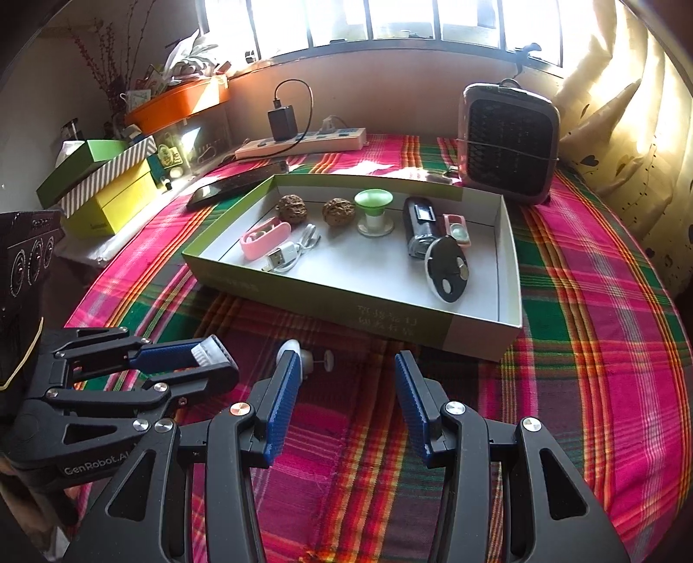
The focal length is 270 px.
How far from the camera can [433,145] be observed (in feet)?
1.351

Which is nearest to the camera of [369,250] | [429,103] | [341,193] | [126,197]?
[369,250]

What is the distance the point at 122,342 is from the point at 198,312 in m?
0.076

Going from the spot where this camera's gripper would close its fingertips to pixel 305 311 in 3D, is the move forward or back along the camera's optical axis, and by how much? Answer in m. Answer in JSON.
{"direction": "forward", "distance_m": 0.040}

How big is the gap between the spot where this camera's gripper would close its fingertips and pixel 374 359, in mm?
27

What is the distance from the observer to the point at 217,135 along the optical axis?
1.752 feet

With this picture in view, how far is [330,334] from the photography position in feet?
0.542

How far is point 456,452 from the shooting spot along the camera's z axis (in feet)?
0.193

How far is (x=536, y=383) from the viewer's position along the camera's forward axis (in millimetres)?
121

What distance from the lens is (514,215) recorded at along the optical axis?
23.4cm

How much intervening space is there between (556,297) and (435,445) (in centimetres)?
17.0

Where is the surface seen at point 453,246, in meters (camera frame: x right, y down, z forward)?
(0.074, -0.030, 0.169)

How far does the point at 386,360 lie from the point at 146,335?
0.198 m

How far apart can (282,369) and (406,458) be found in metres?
0.075

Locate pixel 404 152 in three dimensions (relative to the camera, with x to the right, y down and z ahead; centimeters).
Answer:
(9.8, -22.7, 38.9)

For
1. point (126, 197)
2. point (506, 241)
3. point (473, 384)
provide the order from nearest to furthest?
point (473, 384), point (506, 241), point (126, 197)

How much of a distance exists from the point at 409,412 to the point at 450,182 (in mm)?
288

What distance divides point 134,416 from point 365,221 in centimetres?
22.8

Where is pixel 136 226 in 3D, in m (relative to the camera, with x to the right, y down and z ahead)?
(-0.366, -0.112, 0.354)

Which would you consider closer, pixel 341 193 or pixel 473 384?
pixel 473 384

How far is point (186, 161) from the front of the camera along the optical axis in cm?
48.6

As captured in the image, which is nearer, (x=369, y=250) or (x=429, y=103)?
(x=369, y=250)

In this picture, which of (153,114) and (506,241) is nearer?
(506,241)

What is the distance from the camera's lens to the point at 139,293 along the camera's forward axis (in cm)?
22.2

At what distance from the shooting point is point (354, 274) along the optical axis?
19.7cm

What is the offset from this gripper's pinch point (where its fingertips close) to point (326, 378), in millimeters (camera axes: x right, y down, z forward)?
(-11, 13, 16)

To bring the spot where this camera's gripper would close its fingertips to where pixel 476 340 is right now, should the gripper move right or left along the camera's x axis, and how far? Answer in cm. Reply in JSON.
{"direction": "right", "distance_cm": 6.9}
